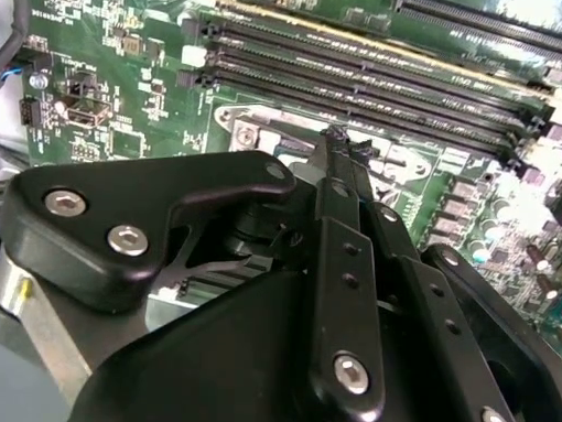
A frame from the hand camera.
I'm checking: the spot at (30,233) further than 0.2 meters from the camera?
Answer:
No
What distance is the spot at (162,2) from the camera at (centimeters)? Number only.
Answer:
17.7
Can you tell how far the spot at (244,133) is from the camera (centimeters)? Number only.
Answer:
19.7
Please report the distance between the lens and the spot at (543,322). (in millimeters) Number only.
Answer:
241
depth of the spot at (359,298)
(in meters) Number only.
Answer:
0.079
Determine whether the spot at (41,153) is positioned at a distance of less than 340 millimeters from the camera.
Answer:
Yes
